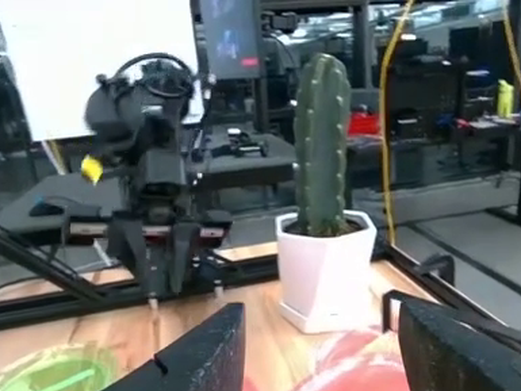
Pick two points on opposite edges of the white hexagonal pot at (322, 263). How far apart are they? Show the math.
Actual span ≈ 12.5 cm
Edge pixels: (278, 273), (369, 271)
Span in pixels = √((369 − 278)² + (273 − 271)²) = 91 px
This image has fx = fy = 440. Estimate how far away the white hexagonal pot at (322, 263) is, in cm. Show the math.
Distance = focal length × actual span ÷ span in pixels = 440 × 12.5 ÷ 91 = 60.4 cm
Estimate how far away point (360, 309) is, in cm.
63.0
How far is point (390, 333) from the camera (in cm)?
33.2
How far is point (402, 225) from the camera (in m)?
3.678
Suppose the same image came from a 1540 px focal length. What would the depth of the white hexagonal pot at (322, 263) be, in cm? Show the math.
Distance = focal length × actual span ÷ span in pixels = 1540 × 12.5 ÷ 91 = 211.5 cm
